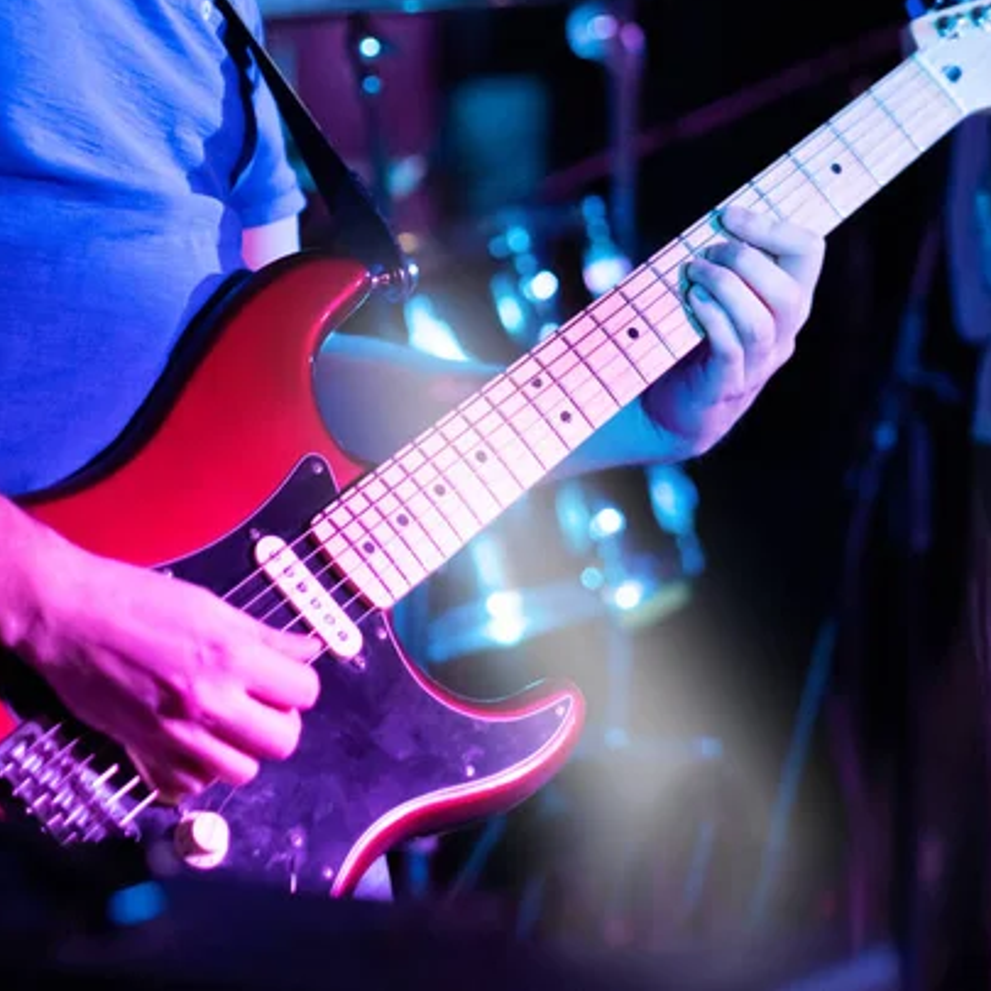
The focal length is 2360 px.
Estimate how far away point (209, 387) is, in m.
1.301
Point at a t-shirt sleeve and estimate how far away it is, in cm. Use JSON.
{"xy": [270, 143], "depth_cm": 148.4}
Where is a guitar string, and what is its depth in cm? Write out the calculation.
Pixel: (757, 204)
Edges: (81, 762), (940, 94)
Apparent size = sqrt((940 - 81)**2 + (762 - 94)**2) = 1088 px
Physical size ~ 68.1 cm
Depth = focal length * physical size / apparent size = 2360 * 68.1 / 1088 = 147.7 cm
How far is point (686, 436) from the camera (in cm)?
145.6
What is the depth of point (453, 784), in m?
1.304
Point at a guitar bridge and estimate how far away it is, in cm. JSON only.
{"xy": [64, 786], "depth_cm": 122.1}
